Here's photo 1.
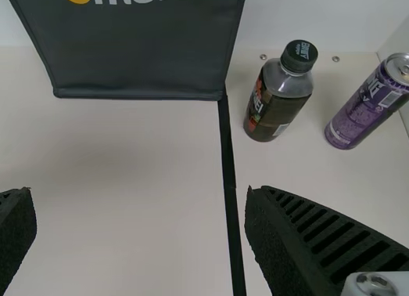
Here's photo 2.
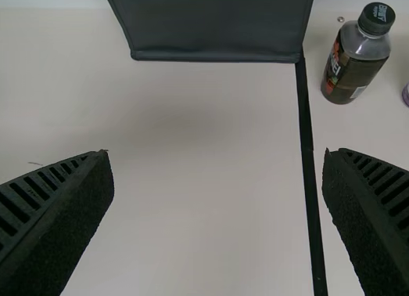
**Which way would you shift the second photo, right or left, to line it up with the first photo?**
left

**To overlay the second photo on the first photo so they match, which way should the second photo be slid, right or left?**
left

